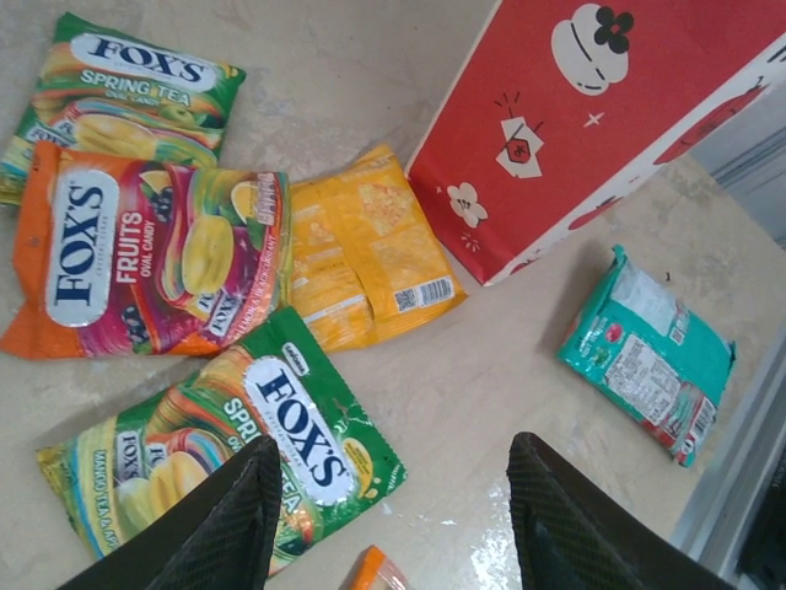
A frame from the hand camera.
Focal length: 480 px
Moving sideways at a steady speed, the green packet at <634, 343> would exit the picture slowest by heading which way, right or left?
left
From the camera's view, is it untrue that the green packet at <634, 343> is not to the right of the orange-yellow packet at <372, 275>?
yes
